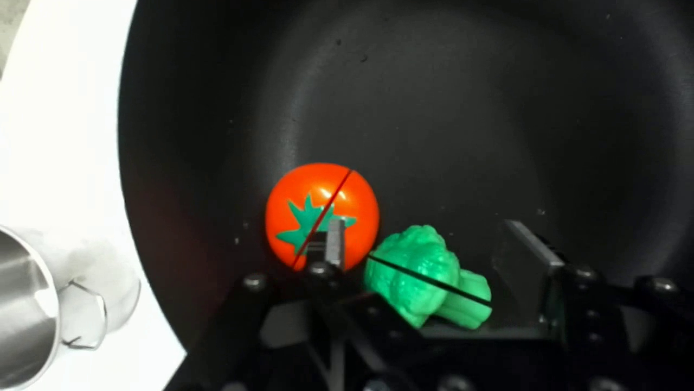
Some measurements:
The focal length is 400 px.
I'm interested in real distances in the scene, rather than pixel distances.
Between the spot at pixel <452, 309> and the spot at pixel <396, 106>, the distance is 11 cm.
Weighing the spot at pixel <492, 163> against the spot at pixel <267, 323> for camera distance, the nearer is the spot at pixel <267, 323>.
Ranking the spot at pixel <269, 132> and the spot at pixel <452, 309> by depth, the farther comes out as the spot at pixel <269, 132>.
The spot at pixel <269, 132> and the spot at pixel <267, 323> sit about 14 cm from each other.
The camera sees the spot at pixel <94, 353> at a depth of 29 cm.
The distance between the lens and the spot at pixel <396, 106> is 22 cm.
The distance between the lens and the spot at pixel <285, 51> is 22 cm.
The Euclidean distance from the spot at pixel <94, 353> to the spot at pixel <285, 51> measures 25 cm.
